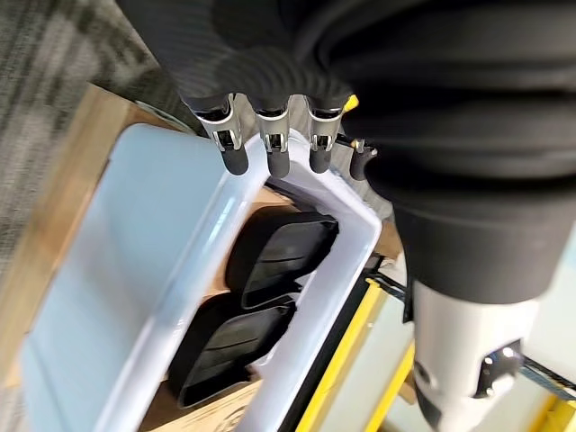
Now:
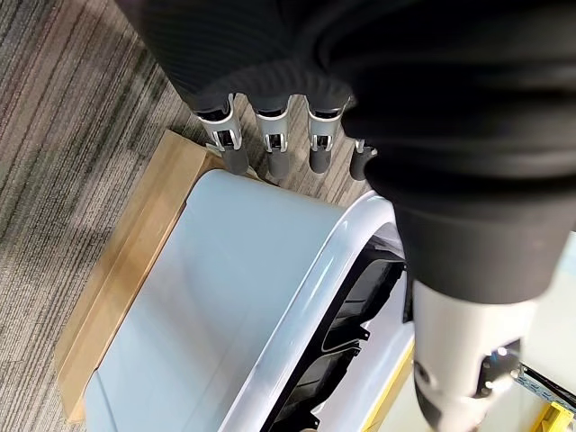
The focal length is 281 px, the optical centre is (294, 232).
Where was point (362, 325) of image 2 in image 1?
[296, 280]
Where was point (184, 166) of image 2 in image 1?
[106, 120]
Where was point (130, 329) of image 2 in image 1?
[56, 292]
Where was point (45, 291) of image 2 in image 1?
out of view
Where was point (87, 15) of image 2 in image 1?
out of view
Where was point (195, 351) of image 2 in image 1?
[116, 300]
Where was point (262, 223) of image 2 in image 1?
[178, 171]
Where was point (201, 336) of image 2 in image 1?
[121, 285]
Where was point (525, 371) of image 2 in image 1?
hidden
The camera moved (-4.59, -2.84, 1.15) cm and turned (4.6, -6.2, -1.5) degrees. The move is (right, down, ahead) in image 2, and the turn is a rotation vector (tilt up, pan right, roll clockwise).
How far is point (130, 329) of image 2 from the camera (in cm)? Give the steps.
Same point in image 1: (56, 292)
Lens distortion: small
Corrected for the turn = (56, 292) rotated by (-4.6, 6.2, 1.5) degrees = (99, 305)
Parallax in x = 99 - 130 = -31 px
Pixels from centre = 99 - 294 = -195 px
Depth = (focal length · move right - pixels from centre · move ahead) / parallax = (281 · (-4.59) - (-195) · 1.15) / (-31) = (-1289.79 - (-224.25)) / (-31) = -1065.54 / (-31) = 34.4 cm
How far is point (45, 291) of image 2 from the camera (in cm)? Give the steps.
Same point in image 1: out of view, so can't triangulate
Depth by eye ≈ 43.7 cm
